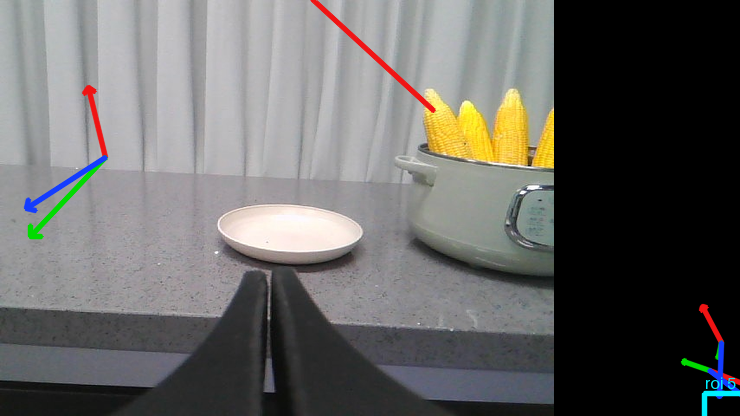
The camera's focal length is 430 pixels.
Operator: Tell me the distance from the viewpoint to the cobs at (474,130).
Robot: around 0.639 m
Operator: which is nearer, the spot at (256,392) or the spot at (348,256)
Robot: the spot at (256,392)
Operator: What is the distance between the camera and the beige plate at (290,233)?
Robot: around 0.617 m
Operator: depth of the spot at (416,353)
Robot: around 0.407 m
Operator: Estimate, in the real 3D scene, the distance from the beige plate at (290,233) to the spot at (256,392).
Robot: around 0.553 m
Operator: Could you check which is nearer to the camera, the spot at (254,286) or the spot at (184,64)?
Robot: the spot at (254,286)
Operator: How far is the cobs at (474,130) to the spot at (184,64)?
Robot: around 0.618 m
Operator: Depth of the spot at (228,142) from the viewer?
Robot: around 1.001 m
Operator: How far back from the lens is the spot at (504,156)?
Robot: around 0.625 m
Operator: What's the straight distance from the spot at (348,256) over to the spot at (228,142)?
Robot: around 0.523 m
